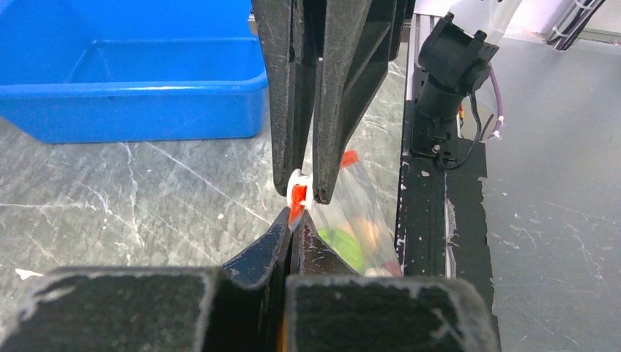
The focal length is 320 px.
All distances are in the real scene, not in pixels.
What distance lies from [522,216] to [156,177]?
0.499m

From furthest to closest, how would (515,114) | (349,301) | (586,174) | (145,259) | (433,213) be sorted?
(515,114)
(586,174)
(433,213)
(145,259)
(349,301)

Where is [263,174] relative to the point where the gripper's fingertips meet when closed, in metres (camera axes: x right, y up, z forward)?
(-0.059, 0.022, 0.295)

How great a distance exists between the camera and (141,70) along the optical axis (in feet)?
1.820

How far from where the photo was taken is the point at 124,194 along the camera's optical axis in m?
0.422

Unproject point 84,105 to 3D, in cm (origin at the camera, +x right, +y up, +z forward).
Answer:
(-27.4, 8.8, 38.0)

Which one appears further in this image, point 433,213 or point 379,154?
point 379,154

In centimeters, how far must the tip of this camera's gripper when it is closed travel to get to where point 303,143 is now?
4.0

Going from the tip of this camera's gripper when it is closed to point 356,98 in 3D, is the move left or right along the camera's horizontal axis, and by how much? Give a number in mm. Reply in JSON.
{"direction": "right", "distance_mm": 27}

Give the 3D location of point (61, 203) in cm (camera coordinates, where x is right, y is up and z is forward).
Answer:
(-32.7, -3.3, 41.2)

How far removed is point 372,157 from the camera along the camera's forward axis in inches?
18.35

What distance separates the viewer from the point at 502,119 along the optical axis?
0.502 m

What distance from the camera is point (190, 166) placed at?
450 mm

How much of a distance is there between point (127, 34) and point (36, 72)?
171 mm

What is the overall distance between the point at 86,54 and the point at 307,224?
25.47 inches

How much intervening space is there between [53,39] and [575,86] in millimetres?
893

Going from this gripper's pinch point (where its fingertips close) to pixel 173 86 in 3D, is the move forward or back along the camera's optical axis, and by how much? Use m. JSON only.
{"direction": "forward", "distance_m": 0.205}

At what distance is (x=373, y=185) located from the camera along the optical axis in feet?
1.445

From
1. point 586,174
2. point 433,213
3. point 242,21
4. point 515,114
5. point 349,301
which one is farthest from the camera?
point 242,21

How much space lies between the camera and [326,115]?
0.107 m

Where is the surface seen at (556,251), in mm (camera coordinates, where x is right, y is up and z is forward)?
(308, -92, 390)

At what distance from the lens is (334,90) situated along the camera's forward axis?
0.343 ft

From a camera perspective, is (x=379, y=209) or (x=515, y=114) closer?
(x=379, y=209)

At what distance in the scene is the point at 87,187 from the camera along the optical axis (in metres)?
0.426

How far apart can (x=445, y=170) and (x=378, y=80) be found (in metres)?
0.343

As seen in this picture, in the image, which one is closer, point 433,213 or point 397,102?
point 433,213
